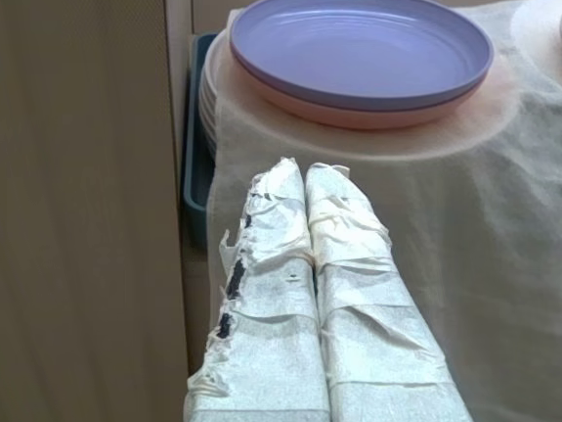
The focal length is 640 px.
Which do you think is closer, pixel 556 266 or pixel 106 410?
pixel 556 266

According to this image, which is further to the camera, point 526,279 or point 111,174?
point 526,279

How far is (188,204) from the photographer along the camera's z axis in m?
0.41

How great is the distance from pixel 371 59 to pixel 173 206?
21.7cm

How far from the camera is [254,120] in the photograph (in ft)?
1.41

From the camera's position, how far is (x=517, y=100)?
0.48 metres

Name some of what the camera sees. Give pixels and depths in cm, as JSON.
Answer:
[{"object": "lilac plate", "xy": [360, 45], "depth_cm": 51.4}]

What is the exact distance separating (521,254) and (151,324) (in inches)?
10.18

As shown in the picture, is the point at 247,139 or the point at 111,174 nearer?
the point at 111,174

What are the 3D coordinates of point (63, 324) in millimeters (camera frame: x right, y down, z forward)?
(-152, 79, 434)

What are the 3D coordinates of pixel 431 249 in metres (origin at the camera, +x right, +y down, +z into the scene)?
(0.099, 0.026, 0.426)

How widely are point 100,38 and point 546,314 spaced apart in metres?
0.34

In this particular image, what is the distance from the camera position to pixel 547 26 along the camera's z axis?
22.23 inches

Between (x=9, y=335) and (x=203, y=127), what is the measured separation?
0.20 m

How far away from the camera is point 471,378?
0.47 meters

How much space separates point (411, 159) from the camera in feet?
1.35

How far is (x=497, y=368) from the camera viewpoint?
461mm

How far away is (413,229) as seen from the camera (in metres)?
0.42
